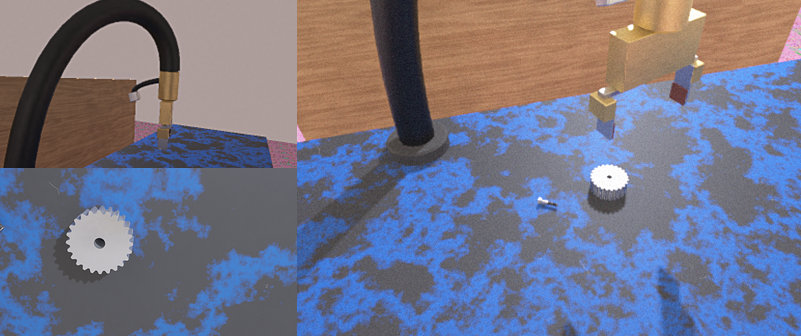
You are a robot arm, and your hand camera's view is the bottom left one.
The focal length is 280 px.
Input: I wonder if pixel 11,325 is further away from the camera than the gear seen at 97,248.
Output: Yes
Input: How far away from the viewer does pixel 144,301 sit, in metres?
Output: 0.241 m
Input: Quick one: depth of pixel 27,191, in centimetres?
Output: 20.9 cm
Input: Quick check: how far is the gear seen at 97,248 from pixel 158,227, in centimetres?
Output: 5.1 cm
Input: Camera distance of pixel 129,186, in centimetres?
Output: 21.0 cm
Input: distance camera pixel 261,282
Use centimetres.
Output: 23.9 cm
